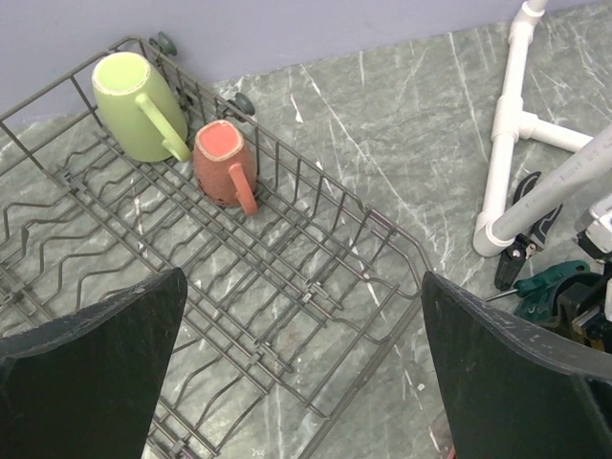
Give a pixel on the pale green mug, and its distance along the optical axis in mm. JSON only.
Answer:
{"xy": [130, 106], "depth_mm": 418}

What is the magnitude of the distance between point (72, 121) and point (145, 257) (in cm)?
20.9

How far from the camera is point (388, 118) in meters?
0.554

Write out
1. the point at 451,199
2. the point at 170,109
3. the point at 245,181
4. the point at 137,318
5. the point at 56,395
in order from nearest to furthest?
the point at 56,395 < the point at 137,318 < the point at 245,181 < the point at 170,109 < the point at 451,199

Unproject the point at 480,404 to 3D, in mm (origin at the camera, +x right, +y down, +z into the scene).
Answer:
(40, 40, 93)

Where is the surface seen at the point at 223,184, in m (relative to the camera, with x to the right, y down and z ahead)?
(-0.086, -0.047, 0.434)

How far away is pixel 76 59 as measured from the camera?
474 mm

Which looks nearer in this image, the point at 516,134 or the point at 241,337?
the point at 241,337

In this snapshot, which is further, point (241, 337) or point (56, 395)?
point (241, 337)

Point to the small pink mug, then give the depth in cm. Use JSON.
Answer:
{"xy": [218, 163], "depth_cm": 40.5}

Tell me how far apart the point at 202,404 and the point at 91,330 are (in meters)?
0.349

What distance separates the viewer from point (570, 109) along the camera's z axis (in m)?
0.578

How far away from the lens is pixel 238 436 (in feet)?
1.290

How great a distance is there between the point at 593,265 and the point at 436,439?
0.917 feet

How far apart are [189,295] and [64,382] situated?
1.227ft

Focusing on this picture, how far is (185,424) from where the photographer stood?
0.391 metres

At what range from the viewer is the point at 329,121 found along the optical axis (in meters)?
0.547

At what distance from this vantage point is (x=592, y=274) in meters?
0.379

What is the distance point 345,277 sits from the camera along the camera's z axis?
0.461 m
